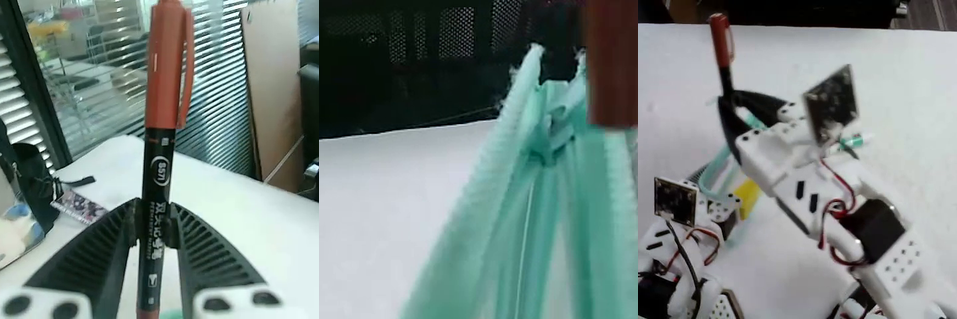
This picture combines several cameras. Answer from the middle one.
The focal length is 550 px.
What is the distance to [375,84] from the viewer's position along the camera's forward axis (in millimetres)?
689

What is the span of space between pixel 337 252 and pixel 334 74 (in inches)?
13.19

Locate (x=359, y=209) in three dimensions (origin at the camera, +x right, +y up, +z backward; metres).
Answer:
(-0.094, -0.040, -0.436)

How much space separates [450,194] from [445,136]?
0.096 meters

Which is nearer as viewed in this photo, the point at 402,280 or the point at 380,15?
the point at 402,280

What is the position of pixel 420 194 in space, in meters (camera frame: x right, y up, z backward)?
(-0.048, -0.029, -0.453)

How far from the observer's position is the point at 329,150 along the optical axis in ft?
1.677

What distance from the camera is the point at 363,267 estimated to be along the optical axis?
1.248 ft

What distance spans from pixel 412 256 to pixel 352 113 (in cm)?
36.5

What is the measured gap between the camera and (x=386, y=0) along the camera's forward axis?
2.015 feet

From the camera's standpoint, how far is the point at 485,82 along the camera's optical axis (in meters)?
0.714

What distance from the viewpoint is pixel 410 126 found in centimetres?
72.9

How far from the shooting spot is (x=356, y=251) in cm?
39.5

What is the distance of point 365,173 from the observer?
0.479 metres

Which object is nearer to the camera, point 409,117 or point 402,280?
point 402,280

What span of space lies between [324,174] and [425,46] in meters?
0.248

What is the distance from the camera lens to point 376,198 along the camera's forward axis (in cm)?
44.9

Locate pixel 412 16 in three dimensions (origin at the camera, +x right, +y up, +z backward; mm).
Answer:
(-74, 159, -633)

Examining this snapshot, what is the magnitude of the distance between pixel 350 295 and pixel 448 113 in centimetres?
40.5

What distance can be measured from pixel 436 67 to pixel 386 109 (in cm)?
8.6
